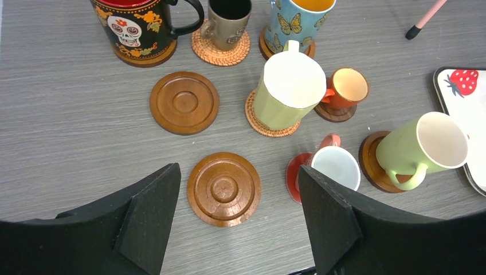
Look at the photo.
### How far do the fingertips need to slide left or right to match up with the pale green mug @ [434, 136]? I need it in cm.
29.5 cm to the right

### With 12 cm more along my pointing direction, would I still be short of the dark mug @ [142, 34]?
yes

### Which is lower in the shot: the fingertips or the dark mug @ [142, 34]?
the fingertips

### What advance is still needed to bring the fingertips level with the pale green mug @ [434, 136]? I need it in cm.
15.8 cm

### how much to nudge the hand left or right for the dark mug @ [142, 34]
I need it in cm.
13.9 cm to the left

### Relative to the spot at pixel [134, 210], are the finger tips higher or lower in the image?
higher

